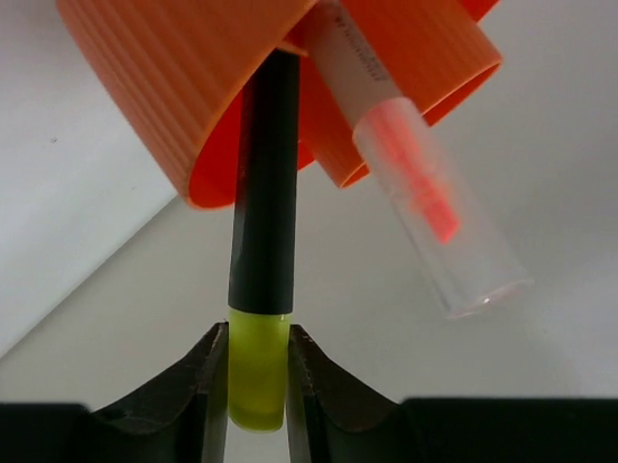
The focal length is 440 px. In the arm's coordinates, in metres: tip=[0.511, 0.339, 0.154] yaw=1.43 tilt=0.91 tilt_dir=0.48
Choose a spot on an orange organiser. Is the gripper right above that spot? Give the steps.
Orange organiser: pixel (175, 62)
Going straight down, the gripper lands at: (16, 12)
Error right in the picture ≈ 0.027 m
Error up in the picture ≈ 0.053 m (measured parallel to the ground, though from here the point appears below the landing spot)
Picture right, in the arm's axes = (cos(yaw), sin(yaw)) = (cos(1.43), sin(1.43)) = (0.140, 0.990)
Picture up, in the arm's axes = (-sin(yaw), cos(yaw)) = (-0.990, 0.140)
Move = error right × picture right + error up × picture up = 0.027 × (0.140, 0.990) + 0.053 × (-0.990, 0.140) = (-0.049, 0.034) m
Goal = tip + move = (0.511, 0.339) + (-0.049, 0.034) = (0.462, 0.373) m
Distance to move = √((-0.049)² + 0.034²) = 0.060 m
Lined up (within 0.02 m)? 0.060 ≥ 0.02, so no
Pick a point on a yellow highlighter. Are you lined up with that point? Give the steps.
Yellow highlighter: pixel (265, 207)
Going straight down, the gripper lands at: (16, 12)
Error right in the picture ≈ 0.025 m
Error up in the picture ≈ 0.034 m (measured parallel to the ground, though from here the point appears below the landing spot)
Picture right, in the arm's axes = (cos(yaw), sin(yaw)) = (cos(1.43), sin(1.43)) = (0.140, 0.990)
Picture up, in the arm's axes = (-sin(yaw), cos(yaw)) = (-0.990, 0.140)
Move = error right × picture right + error up × picture up = 0.025 × (0.140, 0.990) + 0.034 × (-0.990, 0.140) = (-0.030, 0.030) m
Goal = tip + move = (0.511, 0.339) + (-0.030, 0.030) = (0.481, 0.369) m
Distance to move = √((-0.030)² + 0.030²) = 0.042 m
Lined up (within 0.02 m)? 0.042 ≥ 0.02, so no
